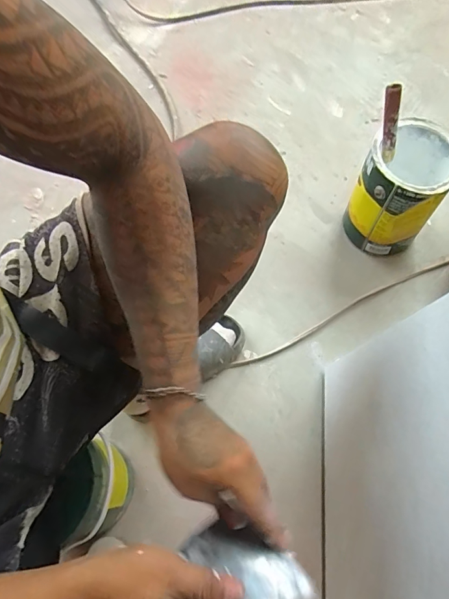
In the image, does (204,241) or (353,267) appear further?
(353,267)

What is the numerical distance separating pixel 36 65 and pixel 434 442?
1.545ft

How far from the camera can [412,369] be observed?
470 mm

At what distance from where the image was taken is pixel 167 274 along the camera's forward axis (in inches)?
13.25

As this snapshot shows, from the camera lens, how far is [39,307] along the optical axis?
387 mm

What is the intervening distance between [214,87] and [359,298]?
71.0cm

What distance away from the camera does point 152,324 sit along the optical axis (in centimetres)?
33.9

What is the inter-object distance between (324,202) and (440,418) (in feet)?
2.059

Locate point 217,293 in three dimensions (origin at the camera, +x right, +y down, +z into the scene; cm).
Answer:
(-0.6, -0.3, 43.2)

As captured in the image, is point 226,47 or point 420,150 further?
point 226,47

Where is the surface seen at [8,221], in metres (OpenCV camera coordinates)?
(-0.477, -0.162, 0.953)

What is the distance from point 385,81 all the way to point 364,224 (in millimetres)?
514

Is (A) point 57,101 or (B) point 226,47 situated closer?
(A) point 57,101

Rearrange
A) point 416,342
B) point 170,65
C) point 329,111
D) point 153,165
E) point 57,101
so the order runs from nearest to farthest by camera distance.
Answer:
point 57,101 → point 153,165 → point 416,342 → point 329,111 → point 170,65

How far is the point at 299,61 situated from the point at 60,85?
106.1 cm

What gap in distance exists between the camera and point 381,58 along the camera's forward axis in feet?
3.656

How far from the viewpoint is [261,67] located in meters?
1.131

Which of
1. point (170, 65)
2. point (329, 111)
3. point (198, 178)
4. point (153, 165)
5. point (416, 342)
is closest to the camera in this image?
point (153, 165)

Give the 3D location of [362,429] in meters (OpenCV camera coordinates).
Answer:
(0.212, 0.200, 0.559)

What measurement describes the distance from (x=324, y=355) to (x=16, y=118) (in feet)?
2.073

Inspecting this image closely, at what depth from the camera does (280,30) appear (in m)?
1.180

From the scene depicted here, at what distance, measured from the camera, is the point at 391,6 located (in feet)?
4.031

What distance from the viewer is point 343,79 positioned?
1.123 m
